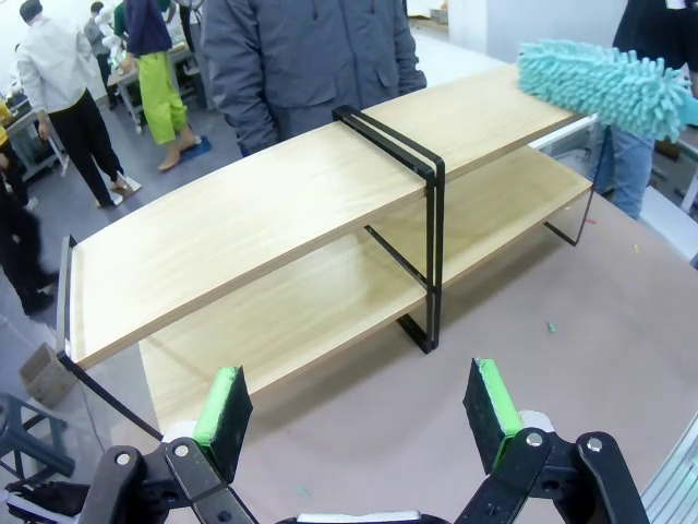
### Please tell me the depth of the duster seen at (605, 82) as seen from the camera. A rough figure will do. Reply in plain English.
The depth of the duster seen at (605, 82) is 16 inches.

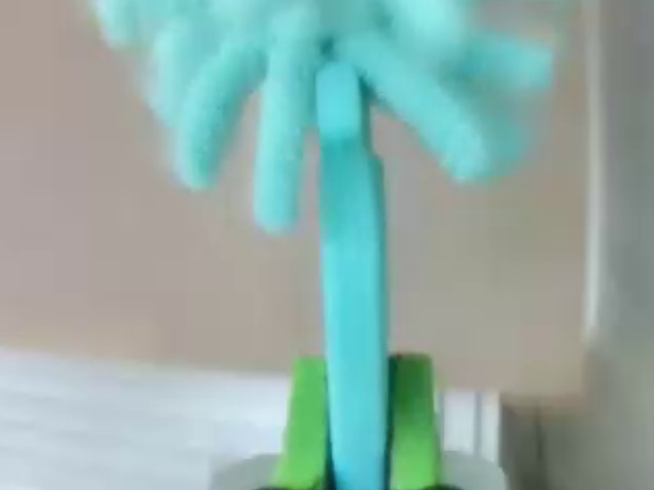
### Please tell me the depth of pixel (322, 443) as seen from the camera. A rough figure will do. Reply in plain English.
The depth of pixel (322, 443) is 5 inches.

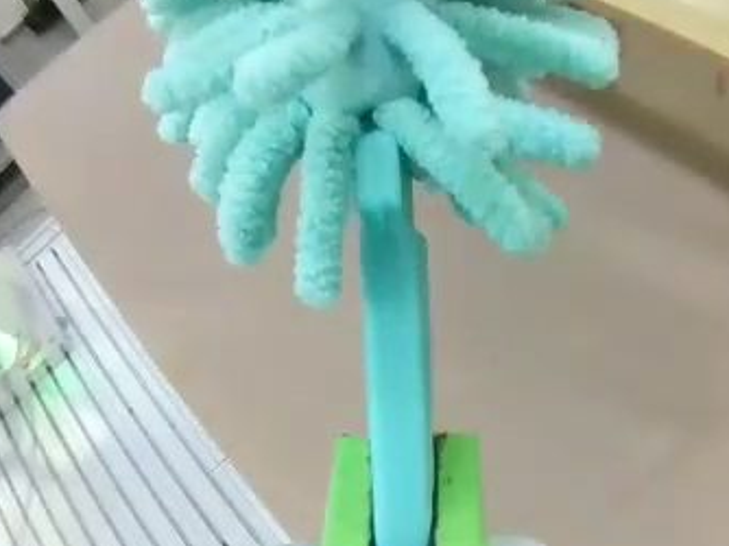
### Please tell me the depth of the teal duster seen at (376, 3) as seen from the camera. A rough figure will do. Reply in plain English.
The depth of the teal duster seen at (376, 3) is 4 inches.

